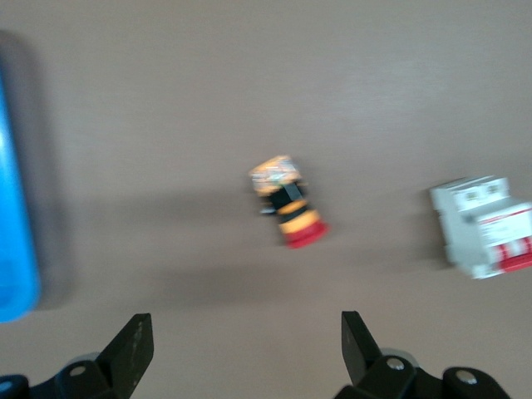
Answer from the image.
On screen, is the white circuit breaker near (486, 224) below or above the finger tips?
Above
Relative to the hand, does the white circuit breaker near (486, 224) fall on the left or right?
Right
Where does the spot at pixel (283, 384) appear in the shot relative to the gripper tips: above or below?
Below
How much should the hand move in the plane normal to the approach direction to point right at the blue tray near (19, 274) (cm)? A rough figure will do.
Left by 21 cm, down by 2 cm
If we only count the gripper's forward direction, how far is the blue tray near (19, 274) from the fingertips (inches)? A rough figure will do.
About 5 in
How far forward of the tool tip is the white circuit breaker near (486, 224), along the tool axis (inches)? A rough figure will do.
About 3 in
